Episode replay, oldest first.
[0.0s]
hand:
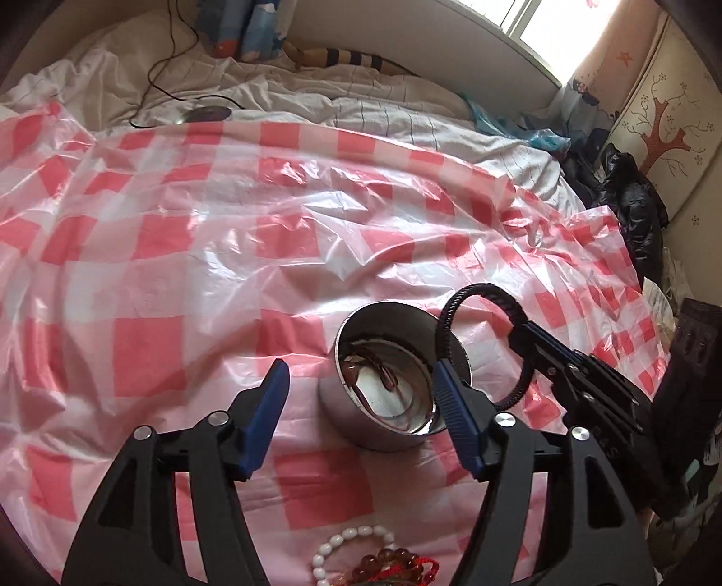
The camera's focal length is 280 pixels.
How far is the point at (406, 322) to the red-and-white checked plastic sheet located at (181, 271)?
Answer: 0.175 m
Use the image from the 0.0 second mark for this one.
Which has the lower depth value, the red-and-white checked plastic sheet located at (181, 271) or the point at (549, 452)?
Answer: the point at (549, 452)
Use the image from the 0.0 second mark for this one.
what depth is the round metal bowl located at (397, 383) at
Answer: 0.205 m
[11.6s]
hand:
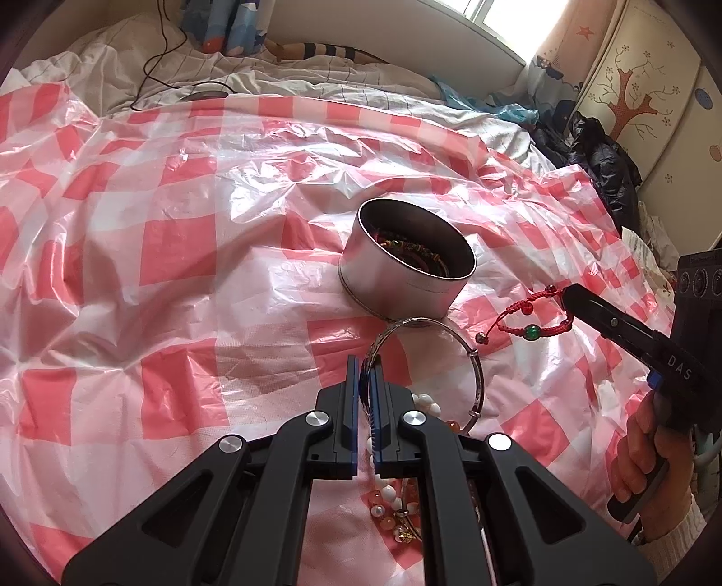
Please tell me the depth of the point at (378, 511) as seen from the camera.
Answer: 0.114 m
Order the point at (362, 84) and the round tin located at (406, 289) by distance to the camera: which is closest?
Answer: the round tin located at (406, 289)
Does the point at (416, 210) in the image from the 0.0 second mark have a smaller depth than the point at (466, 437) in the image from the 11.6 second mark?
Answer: no
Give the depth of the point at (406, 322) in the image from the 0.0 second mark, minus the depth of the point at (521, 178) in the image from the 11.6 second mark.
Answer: -0.377 m
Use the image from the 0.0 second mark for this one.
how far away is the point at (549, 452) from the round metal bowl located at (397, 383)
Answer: 0.149 m
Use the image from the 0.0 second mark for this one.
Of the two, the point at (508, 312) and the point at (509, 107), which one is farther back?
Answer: the point at (509, 107)
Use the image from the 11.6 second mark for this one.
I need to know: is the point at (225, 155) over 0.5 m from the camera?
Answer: no
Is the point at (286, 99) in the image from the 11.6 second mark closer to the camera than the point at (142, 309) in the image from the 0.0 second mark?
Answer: no
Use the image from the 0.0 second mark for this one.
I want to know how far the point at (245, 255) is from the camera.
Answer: 0.210 m
